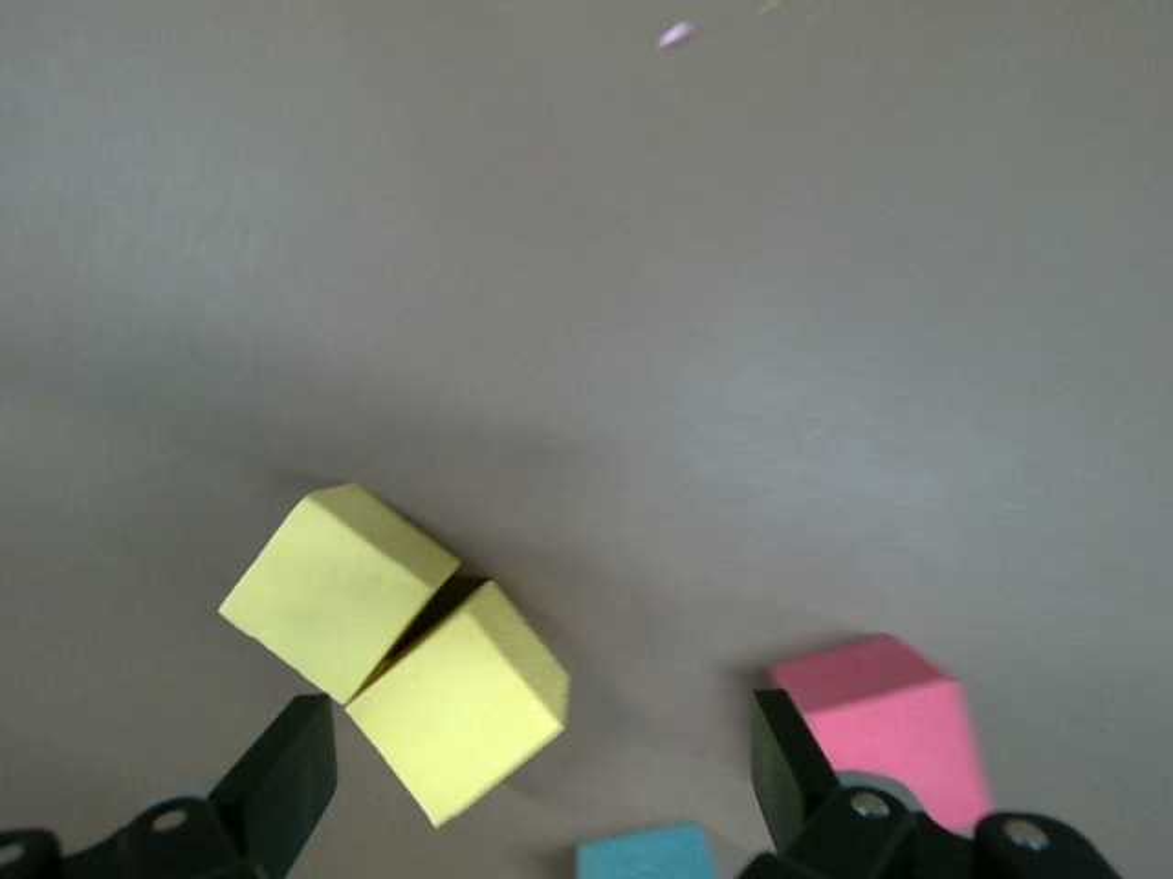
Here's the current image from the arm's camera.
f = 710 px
In this image, would the light blue block at (666,852) be right or left of the pink block at (882,709)?
Options: left | right
left

To reach the yellow block at (470,704), which way would the pink block at (882,709) need to slide across the image, right or left?
Options: left | right
left

Is a finger opening of 3 centimetres too small for the pink block at (882,709)?
Options: Yes | No
Yes

Down or up: in the picture, where is the yellow block at (470,704) compared with the light blue block at (666,852)?
Options: down | up
up

To reach the pink block at (882,709), which vertical direction in the picture must the light blue block at (666,852) travel?
Options: up | down
up

